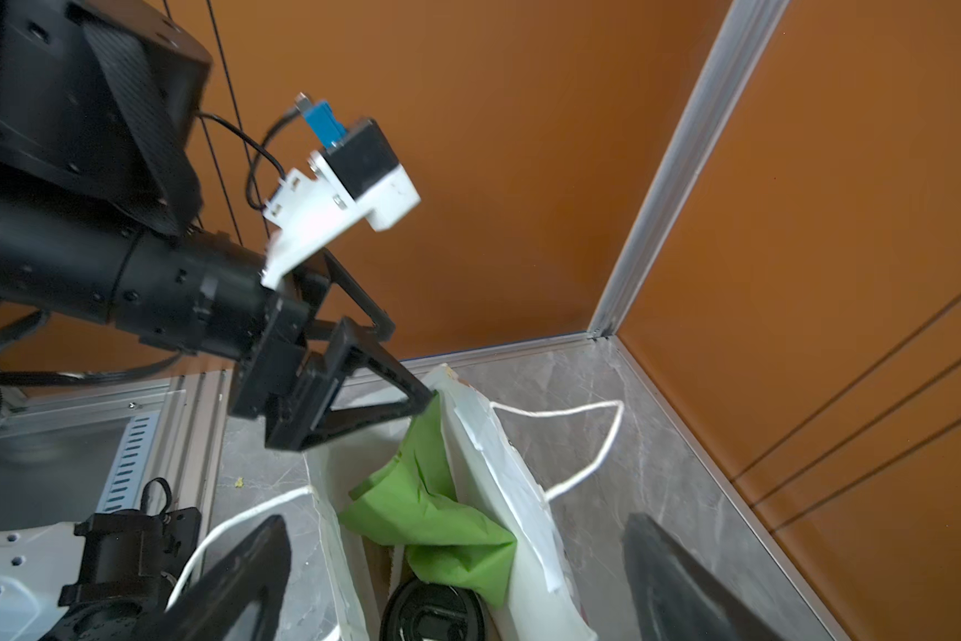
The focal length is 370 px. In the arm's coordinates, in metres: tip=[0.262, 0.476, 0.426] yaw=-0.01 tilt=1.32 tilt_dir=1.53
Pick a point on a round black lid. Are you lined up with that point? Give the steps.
Round black lid: pixel (431, 621)
Where the gripper would land if it went straight down: below the image
Offset right in the image ≈ 0.008 m
Offset up in the image ≈ 0.040 m
Image right, in the arm's axes = (cos(yaw), sin(yaw)) = (cos(-0.01), sin(-0.01)) = (1.000, -0.010)
Image up, in the arm's axes = (-sin(yaw), cos(yaw)) = (0.010, 1.000)
Move = offset right × image right + offset up × image up = 0.008 × (1.000, -0.010) + 0.040 × (0.010, 1.000) = (0.008, 0.040) m
Target = tip + move = (0.262, 0.476) + (0.008, 0.040) = (0.270, 0.516) m
Distance to move = √(0.008² + 0.040²) = 0.041 m
Lined up (within 0.02 m)? 0.041 ≥ 0.02, so no
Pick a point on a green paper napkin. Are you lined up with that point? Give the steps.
Green paper napkin: pixel (431, 516)
Where the gripper would land if it went straight down: below the image
Offset right in the image ≈ 0.000 m
Offset up in the image ≈ 0.085 m
Image right, in the arm's axes = (cos(yaw), sin(yaw)) = (cos(-0.01), sin(-0.01)) = (1.000, -0.010)
Image up, in the arm's axes = (-sin(yaw), cos(yaw)) = (0.010, 1.000)
Move = offset right × image right + offset up × image up = 0.000 × (1.000, -0.010) + 0.085 × (0.010, 1.000) = (0.001, 0.085) m
Target = tip + move = (0.262, 0.476) + (0.001, 0.085) = (0.263, 0.561) m
Distance to move = √(0.001² + 0.085²) = 0.085 m
Lined up (within 0.02 m)? 0.085 ≥ 0.02, so no
